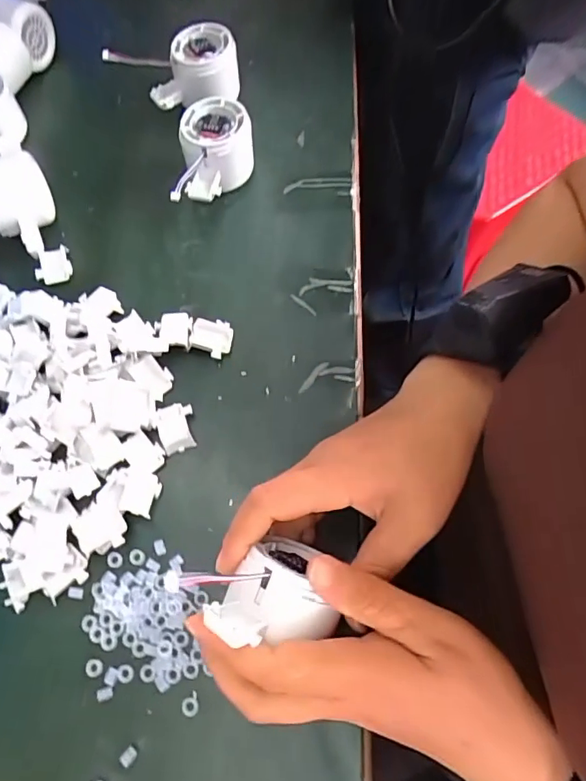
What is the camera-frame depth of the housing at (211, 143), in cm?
41.8
